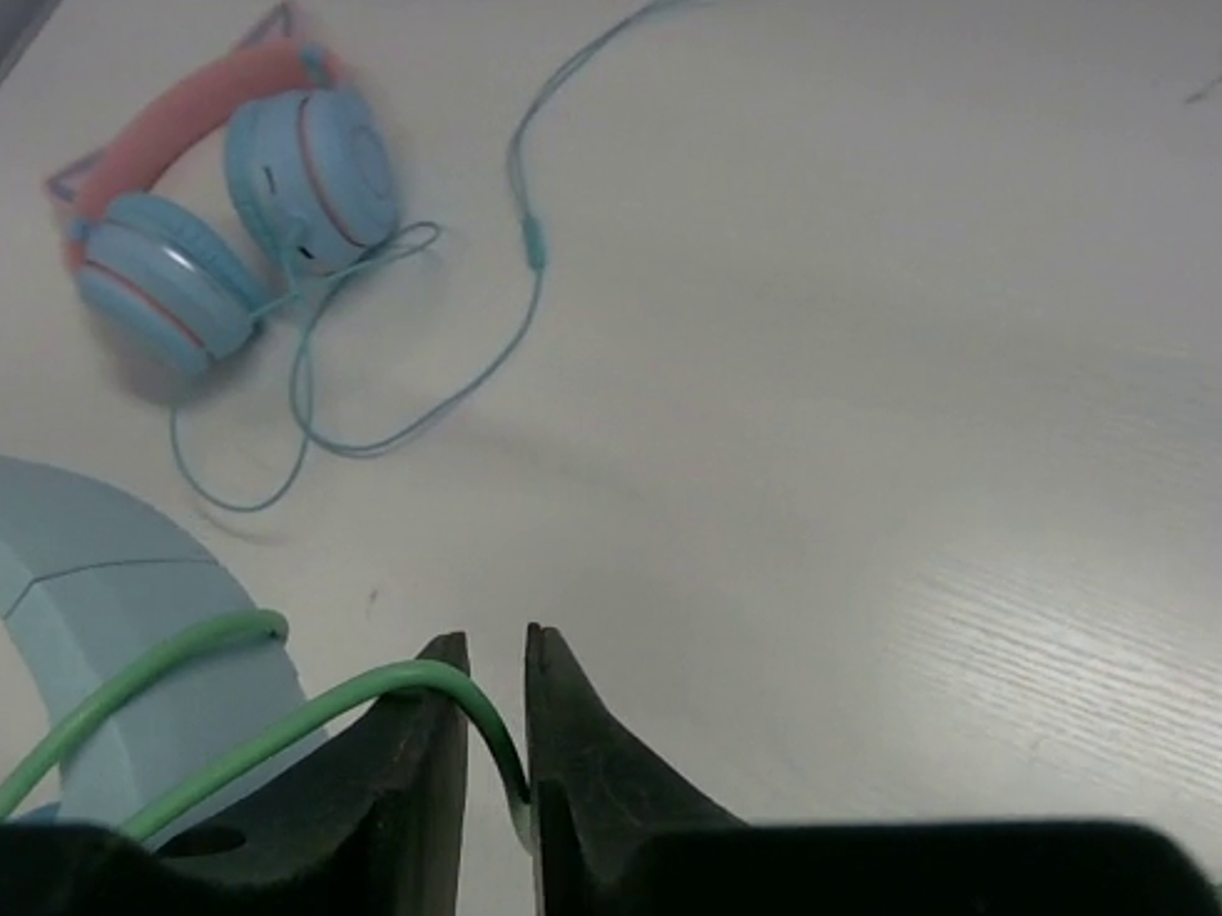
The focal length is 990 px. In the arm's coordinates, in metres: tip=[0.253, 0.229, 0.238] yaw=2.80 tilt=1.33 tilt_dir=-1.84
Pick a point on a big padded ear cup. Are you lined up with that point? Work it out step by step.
Big padded ear cup: at (309, 175)
Going straight down, the gripper lands at: (704, 842)
Error right in the picture ≈ -0.132 m
Error up in the picture ≈ 0.264 m
Picture right, in the arm's axes = (cos(yaw), sin(yaw)) = (cos(2.80), sin(2.80)) = (-0.942, 0.335)
Picture up, in the arm's axes = (-sin(yaw), cos(yaw)) = (-0.335, -0.942)
Move = error right × picture right + error up × picture up = -0.132 × (-0.942, 0.335) + 0.264 × (-0.335, -0.942) = (0.036, -0.293) m
New position = tip + move = (0.253, 0.229) + (0.036, -0.293) = (0.289, -0.064) m
Distance to move = √(0.036² + (-0.293)²) = 0.295 m
Lined up (within 0.02 m)? 0.295 ≥ 0.02, so no
